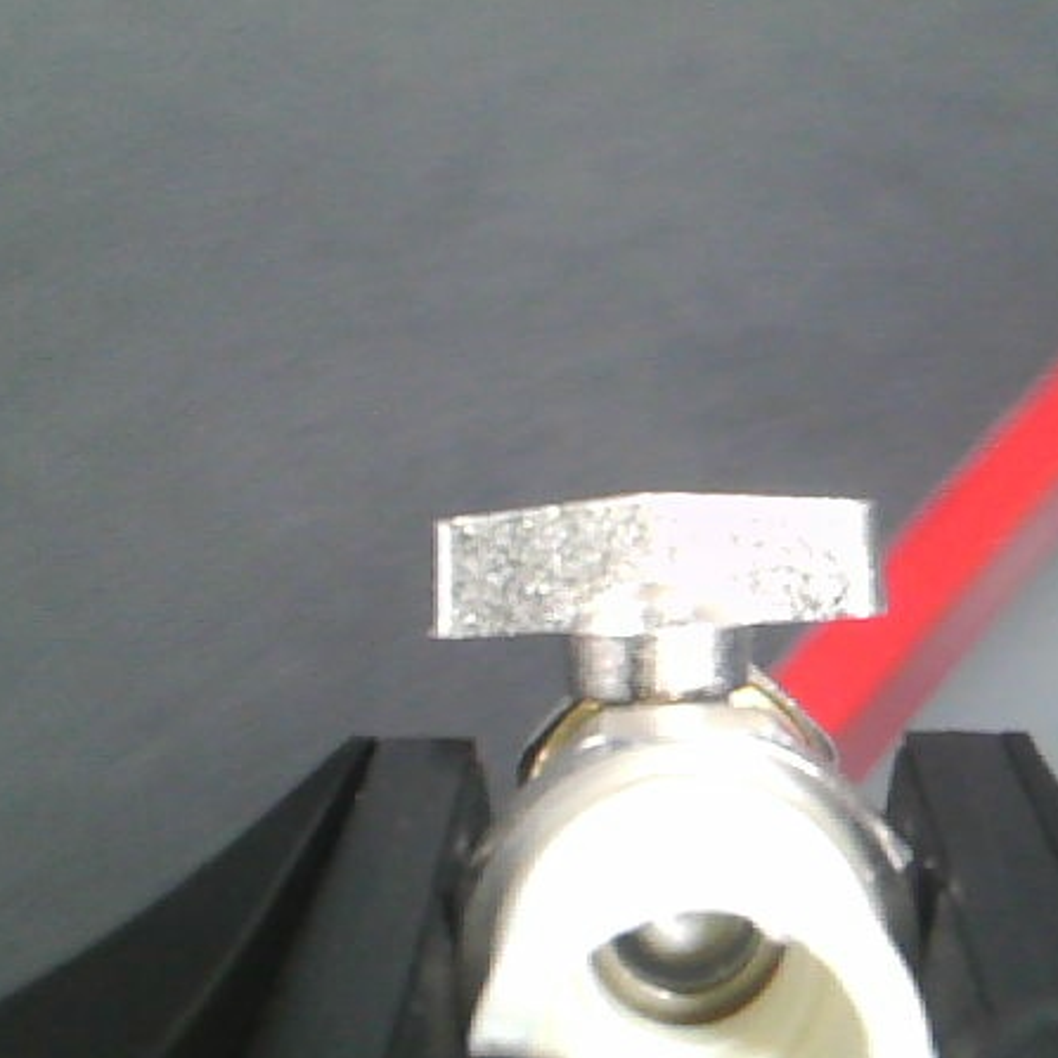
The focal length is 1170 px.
Operator: What gripper opening do I need for the flat metal handle located at (652,566)? In centimeters, please.
Robot: I'd say 1.3 cm.
Operator: Checking: how far is the flat metal handle located at (652,566) from my camera right now? In centimeters, please.
Robot: 10.7 cm or so.
Operator: From the image, estimate how long the flat metal handle located at (652,566) really is. In centimeters, please.
Robot: Best guess, 4.5 cm.
